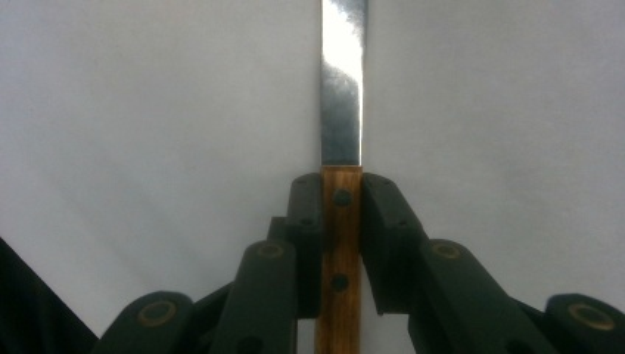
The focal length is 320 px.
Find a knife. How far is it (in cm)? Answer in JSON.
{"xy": [344, 77], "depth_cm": 10.6}
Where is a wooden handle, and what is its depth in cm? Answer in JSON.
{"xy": [336, 335], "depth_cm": 8.7}
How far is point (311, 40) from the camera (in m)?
0.107
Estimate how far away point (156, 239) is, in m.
0.114
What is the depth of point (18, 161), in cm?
11.0
